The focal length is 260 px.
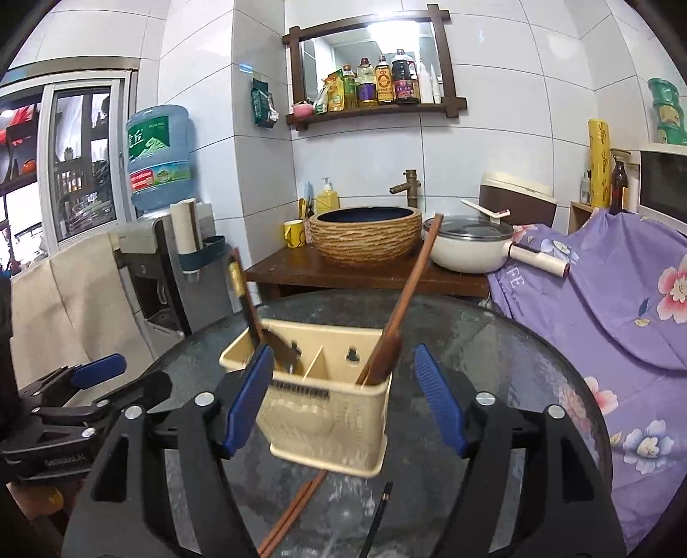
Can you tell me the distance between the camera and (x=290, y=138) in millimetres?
1100

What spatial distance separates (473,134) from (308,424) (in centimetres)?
111.8

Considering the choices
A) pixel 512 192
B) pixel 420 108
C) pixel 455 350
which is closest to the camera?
pixel 455 350

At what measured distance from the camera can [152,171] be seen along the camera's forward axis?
0.67m

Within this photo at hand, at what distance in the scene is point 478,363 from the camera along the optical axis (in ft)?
1.23

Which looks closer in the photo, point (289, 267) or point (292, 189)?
point (289, 267)

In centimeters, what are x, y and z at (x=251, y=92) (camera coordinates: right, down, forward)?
(-35.6, -71.2, 79.2)

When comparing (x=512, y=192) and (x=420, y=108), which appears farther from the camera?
(x=420, y=108)

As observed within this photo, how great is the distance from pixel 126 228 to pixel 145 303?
32.8 cm

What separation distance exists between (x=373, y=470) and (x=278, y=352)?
167 millimetres

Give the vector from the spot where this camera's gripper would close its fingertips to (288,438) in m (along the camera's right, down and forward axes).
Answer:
(-0.058, 0.130, 0.103)

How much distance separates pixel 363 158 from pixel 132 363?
4.487ft

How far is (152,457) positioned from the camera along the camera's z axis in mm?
51

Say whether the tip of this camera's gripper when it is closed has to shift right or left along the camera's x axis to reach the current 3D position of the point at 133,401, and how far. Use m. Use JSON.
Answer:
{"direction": "left", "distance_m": 0.107}

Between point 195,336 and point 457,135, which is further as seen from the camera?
point 457,135

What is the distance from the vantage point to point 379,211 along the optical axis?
102.2 cm

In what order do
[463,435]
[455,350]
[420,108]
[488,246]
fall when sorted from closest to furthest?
[463,435] → [455,350] → [488,246] → [420,108]

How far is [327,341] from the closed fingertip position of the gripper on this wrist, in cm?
11.9

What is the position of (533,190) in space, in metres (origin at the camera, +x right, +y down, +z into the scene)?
(0.646, -0.293, 0.694)

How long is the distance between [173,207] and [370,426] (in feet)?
2.69

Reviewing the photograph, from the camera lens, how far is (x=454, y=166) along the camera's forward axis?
0.95 meters

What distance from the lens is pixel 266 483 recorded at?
21.9cm

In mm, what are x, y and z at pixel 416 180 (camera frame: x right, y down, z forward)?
(284, -373, 954)

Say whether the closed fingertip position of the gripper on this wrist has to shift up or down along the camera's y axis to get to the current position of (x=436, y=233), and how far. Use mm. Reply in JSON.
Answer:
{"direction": "up", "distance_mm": 71}

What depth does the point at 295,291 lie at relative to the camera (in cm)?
92.3

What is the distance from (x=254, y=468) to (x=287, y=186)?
110.3 cm

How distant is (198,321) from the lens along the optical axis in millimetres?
883
